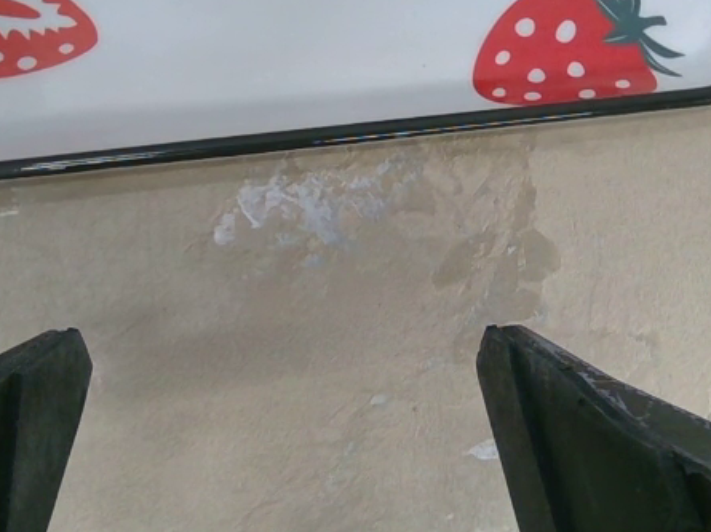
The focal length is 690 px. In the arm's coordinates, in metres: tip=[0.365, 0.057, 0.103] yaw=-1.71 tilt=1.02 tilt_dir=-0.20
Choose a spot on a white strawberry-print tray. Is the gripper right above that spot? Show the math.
White strawberry-print tray: pixel (74, 5)
Spot straight below the gripper: (269, 350)
Offset right in the image: about -0.072 m
Offset up in the image: about 0.118 m
Image right, in the arm's axes = (cos(yaw), sin(yaw)) = (cos(-1.71), sin(-1.71)) = (-0.139, -0.990)
Image up, in the arm's axes = (-sin(yaw), cos(yaw)) = (0.990, -0.139)
Move = offset right * image right + offset up * image up = -0.072 * (-0.139, -0.990) + 0.118 * (0.990, -0.139) = (0.127, 0.055) m
New position = tip + move = (0.365, 0.057) + (0.127, 0.055) = (0.492, 0.112) m
Distance to move = sqrt(0.127^2 + 0.055^2) = 0.138 m
Lined up (within 0.02 m)? 0.138 >= 0.02, so no
